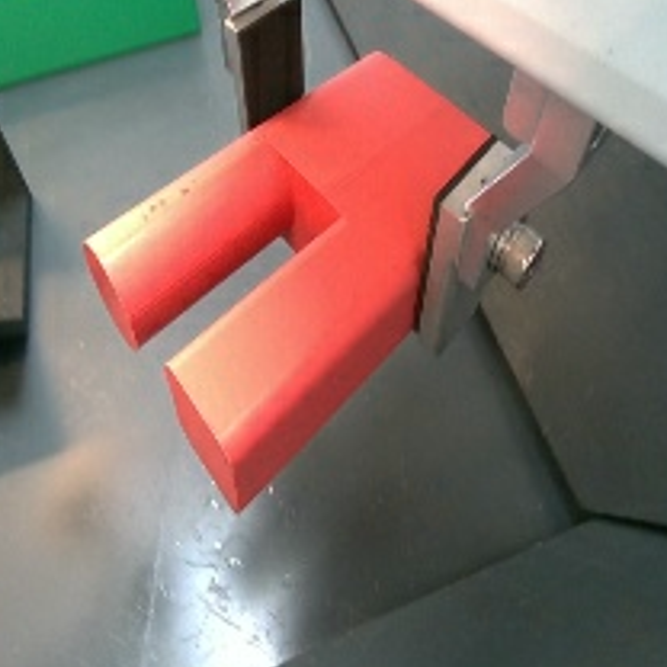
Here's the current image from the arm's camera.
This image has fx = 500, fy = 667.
the spot at pixel x=338, y=437 farther than the spot at pixel x=546, y=607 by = 2 inches.
viewer distance to the spot at pixel x=572, y=325 = 8 inches.
farther from lens, the spot at pixel x=24, y=636 or the spot at pixel x=72, y=145 = The spot at pixel x=72, y=145.
camera range to the spot at pixel x=344, y=655 = 6 inches.
the spot at pixel x=498, y=617 distance to camera = 6 inches.
dist the spot at pixel x=546, y=607 to the spot at pixel x=72, y=145 = 12 inches.
